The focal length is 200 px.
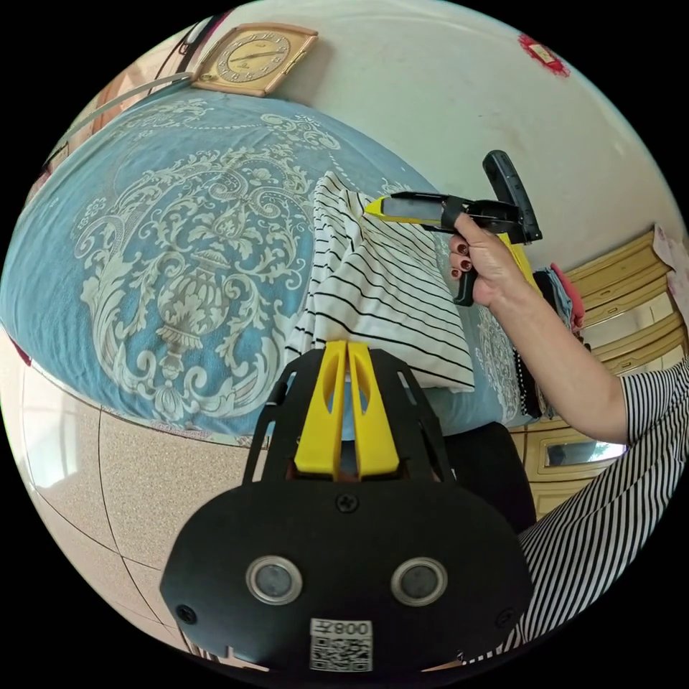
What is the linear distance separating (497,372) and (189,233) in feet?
3.17

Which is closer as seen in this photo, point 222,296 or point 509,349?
point 222,296

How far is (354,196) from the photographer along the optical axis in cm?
41.1

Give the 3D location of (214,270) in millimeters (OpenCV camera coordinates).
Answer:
(-183, -110, 229)

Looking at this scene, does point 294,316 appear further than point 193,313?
Yes

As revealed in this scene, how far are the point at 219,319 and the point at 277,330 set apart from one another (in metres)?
0.08

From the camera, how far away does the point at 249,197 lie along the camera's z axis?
0.29 metres

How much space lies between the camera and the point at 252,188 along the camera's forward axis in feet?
0.97

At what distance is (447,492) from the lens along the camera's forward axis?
0.05m

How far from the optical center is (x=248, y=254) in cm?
26.3

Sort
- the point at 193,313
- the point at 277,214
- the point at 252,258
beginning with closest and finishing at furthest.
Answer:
1. the point at 193,313
2. the point at 252,258
3. the point at 277,214

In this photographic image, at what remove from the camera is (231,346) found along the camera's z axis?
221 mm

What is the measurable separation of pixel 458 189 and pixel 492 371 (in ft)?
3.88

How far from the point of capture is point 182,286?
0.651 feet

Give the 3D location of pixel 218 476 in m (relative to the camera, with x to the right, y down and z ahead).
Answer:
(-0.560, 0.546, 0.667)

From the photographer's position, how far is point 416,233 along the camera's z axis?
0.53m

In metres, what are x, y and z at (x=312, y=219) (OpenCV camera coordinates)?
(-0.071, -0.268, 0.357)

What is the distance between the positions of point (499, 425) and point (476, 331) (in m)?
0.34

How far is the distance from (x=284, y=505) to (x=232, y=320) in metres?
0.24

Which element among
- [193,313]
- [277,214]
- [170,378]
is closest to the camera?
[170,378]

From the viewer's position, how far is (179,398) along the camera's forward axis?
178 mm

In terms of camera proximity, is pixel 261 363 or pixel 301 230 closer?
pixel 261 363

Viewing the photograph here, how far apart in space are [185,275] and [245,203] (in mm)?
188
